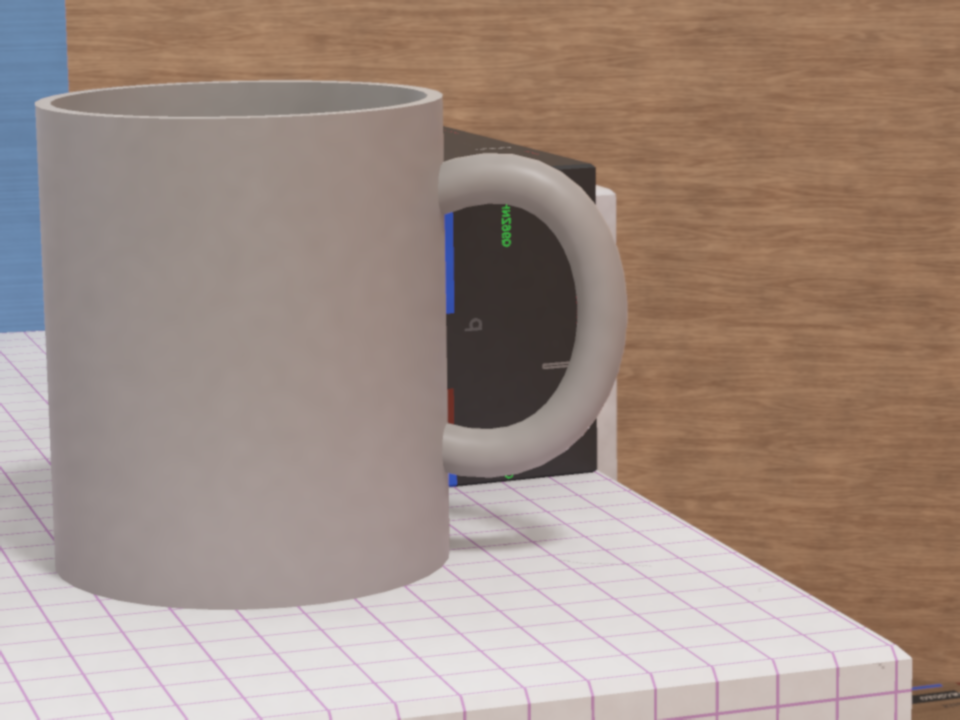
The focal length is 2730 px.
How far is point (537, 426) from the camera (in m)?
0.548
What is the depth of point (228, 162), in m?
0.508
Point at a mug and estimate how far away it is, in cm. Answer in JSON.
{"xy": [277, 337], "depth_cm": 51.5}
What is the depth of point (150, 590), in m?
0.527
